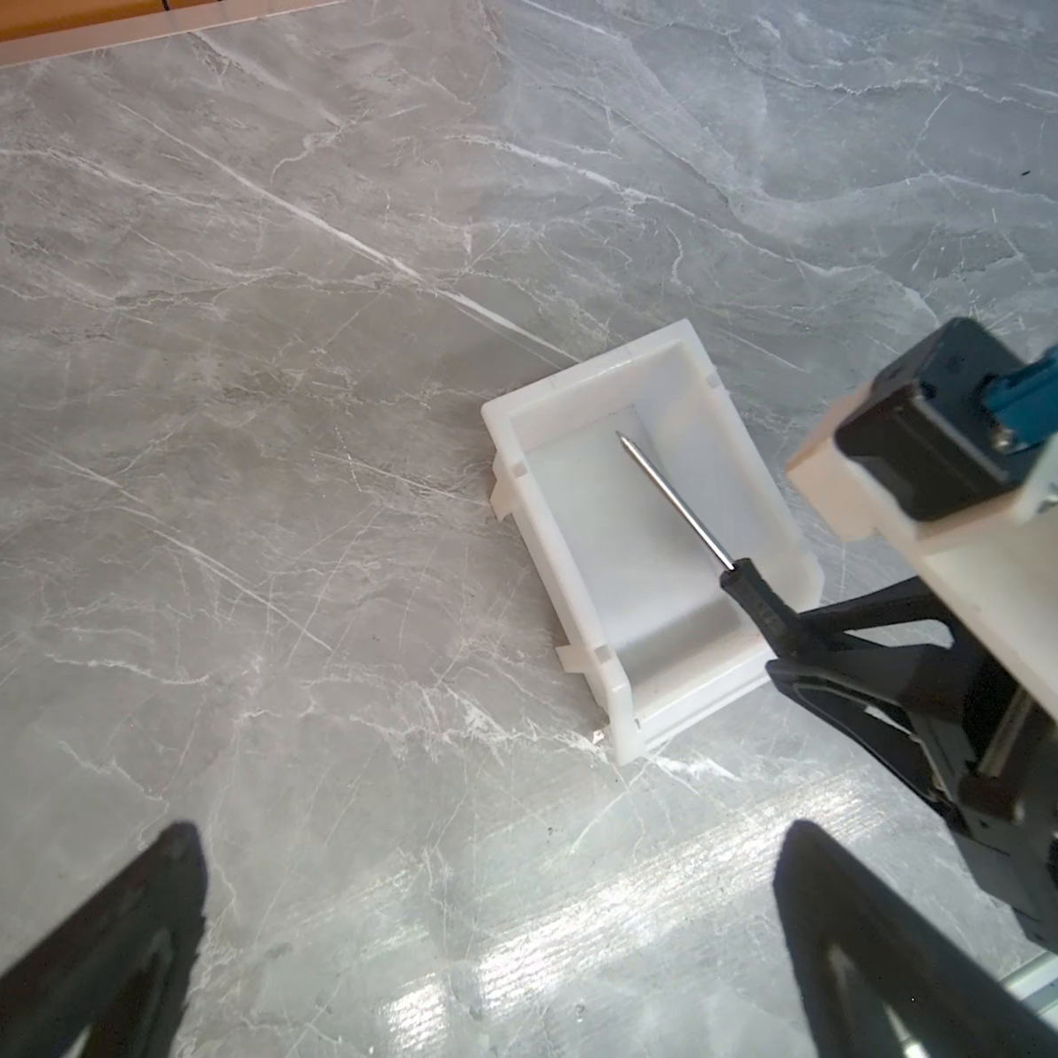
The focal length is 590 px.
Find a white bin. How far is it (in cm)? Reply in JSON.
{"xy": [666, 648], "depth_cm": 34.7}
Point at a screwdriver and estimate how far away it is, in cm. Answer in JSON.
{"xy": [742, 582], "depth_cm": 24.5}
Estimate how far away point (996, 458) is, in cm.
12.5
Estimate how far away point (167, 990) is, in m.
0.083
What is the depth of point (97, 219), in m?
0.370
